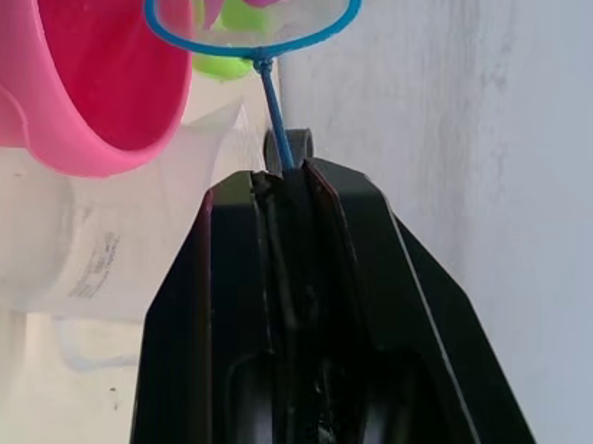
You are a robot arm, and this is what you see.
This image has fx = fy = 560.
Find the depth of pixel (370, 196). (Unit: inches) 2.9 in.
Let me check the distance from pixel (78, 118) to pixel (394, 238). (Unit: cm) 9.9 cm.
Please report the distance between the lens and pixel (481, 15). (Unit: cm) 63.8 cm.
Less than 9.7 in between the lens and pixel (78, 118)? Yes.
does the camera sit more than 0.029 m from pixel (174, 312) Yes.
